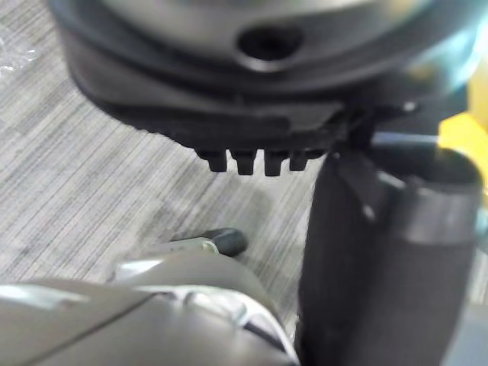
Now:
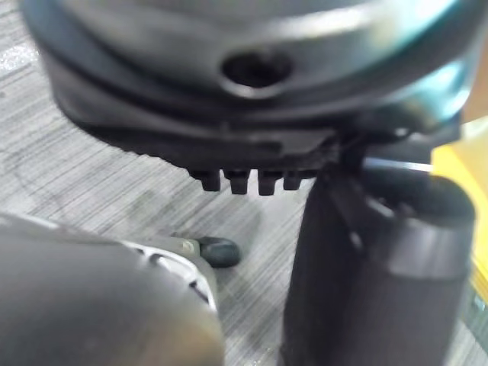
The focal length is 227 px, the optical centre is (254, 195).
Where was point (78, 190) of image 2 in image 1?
[69, 234]
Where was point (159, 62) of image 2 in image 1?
moved
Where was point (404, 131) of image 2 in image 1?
moved
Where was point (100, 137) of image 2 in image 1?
on the gripper
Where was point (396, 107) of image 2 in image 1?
moved
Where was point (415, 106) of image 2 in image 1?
moved
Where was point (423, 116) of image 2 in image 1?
moved
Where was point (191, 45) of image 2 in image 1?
moved
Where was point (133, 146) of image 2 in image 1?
on the gripper
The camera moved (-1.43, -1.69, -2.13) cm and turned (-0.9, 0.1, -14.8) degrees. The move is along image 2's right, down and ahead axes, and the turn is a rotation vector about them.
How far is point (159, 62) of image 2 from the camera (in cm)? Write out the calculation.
In image 1: it moved, so can't triangulate
Depth: about 4.4 cm
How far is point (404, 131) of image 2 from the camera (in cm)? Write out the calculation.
In image 1: it moved, so can't triangulate
Depth: about 5.0 cm
